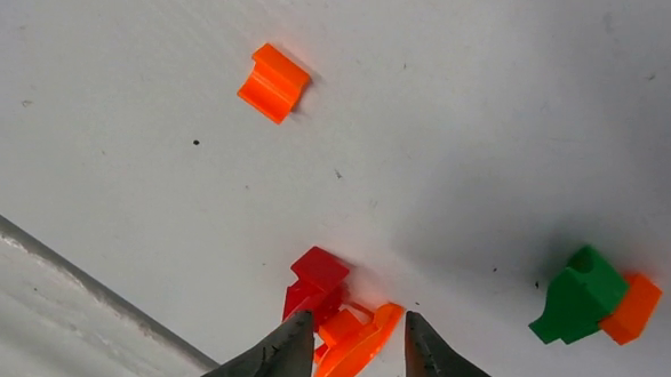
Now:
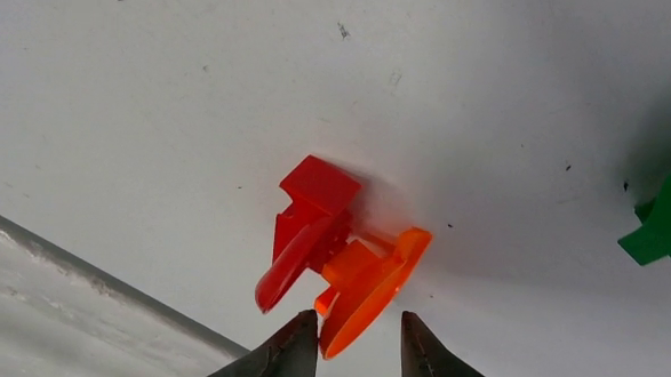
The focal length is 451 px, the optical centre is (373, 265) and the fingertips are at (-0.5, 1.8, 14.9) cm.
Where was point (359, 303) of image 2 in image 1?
[344, 355]
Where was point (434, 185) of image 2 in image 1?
[403, 274]
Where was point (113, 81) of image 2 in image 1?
[183, 189]
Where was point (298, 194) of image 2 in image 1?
[303, 274]
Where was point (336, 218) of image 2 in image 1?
[330, 293]
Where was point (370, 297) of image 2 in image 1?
[353, 352]
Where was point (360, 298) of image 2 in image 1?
[345, 352]
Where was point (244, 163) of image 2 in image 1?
[267, 248]
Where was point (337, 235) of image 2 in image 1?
[331, 305]
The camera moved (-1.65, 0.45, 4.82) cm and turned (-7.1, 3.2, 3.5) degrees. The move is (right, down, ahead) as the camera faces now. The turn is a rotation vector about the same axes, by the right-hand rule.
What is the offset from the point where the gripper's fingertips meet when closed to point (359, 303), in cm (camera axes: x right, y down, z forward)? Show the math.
Match in image 1: (344, 355)
Lens distortion: small
Without the rotation = (344, 355) rotated by (7.1, -3.2, -3.5) degrees = (323, 301)
Disparity in x = 323 - 359 = -36 px
Pixels from centre = 323 - 373 = -50 px
Depth = (focal length * move right - pixels from centre * move ahead) / disparity = (451 * (-1.65) - (-50) * 4.82) / (-36) = (-744.15 - (-241)) / (-36) = -503.15 / (-36) = 14.0 cm
Right of the camera = (x - centre x) * depth / focal length = (359 - 373) * 14.0 / 451 = -0.4 cm
Down from the camera = (y - centre y) * depth / focal length = (303 - 265) * 14.0 / 451 = 1.2 cm
Offset = (right, down, depth) - fingertips = (-0.4, 1.2, 14.0) - (-0.5, 1.8, 14.9) = (0.1, -0.6, -0.9) cm
Is that point where the fingertips would close? maybe
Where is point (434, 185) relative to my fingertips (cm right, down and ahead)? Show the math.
Match in image 1: (403, 274)
Lens distortion: small
Without the rotation = (403, 274) rotated by (7.1, -3.2, -3.5) degrees = (377, 217)
Disparity in x = 377 - 434 = -57 px
Pixels from centre = 377 - 373 = 4 px
Depth = (focal length * move right - pixels from centre * move ahead) / disparity = (451 * (-1.65) - 4 * 4.82) / (-57) = (-744.15 - 19.28) / (-57) = -763.43 / (-57) = 13.4 cm
Right of the camera = (x - centre x) * depth / focal length = (434 - 373) * 13.4 / 451 = 1.8 cm
Down from the camera = (y - centre y) * depth / focal length = (185 - 265) * 13.4 / 451 = -2.4 cm
Offset = (right, down, depth) - fingertips = (1.8, -2.4, 13.4) - (-0.5, 1.8, 14.9) = (2.3, -4.2, -1.5) cm
Is that point where the fingertips would close? no
